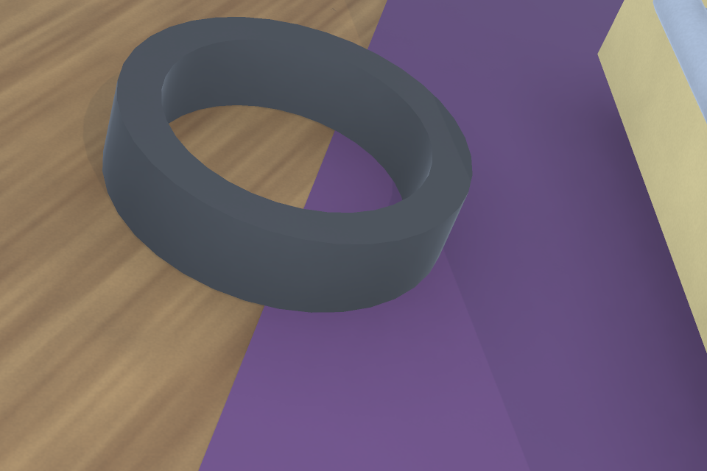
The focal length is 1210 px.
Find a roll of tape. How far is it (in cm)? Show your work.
Position in the image: (259, 229)
Edges: (112, 102), (451, 228)
Size in the image = sqrt((451 - 112)**2 + (228 - 102)**2) = 362 px
True size ~ 9.4 cm
Depth = focal length * true size / size in the image = 1210 * 9.4 / 362 = 31.4 cm
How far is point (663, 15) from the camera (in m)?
0.296
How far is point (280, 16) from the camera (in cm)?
41.5
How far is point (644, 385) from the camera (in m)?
0.325
